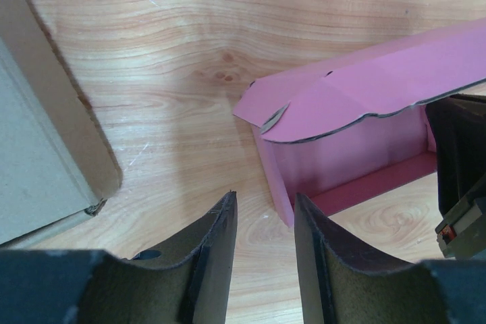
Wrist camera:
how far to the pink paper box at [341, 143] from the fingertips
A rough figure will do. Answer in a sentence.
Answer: Measured from the fingertips, the pink paper box at [341, 143] is 73 mm away.
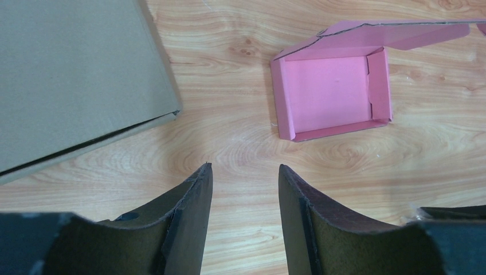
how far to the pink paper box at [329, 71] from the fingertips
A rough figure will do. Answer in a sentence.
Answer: Measured from the fingertips, the pink paper box at [329, 71] is 179 mm away.
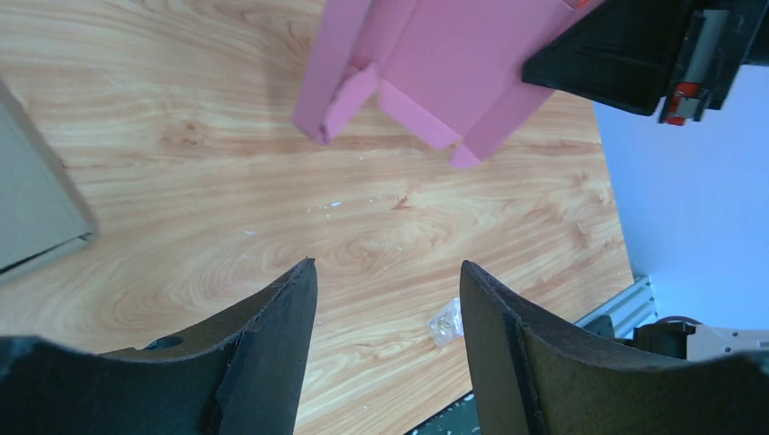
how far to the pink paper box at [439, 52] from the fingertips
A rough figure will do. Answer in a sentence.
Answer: Measured from the fingertips, the pink paper box at [439, 52] is 163 mm away.
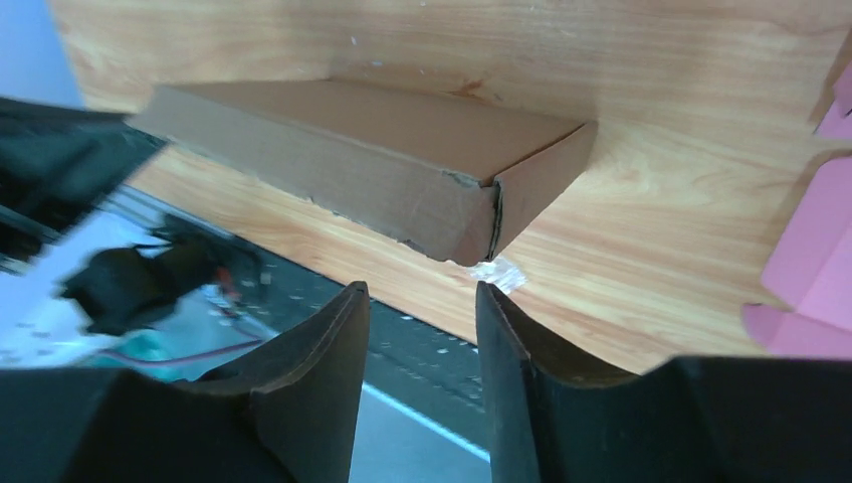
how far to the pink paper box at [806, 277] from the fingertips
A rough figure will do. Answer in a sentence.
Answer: Measured from the fingertips, the pink paper box at [806, 277] is 202 mm away.
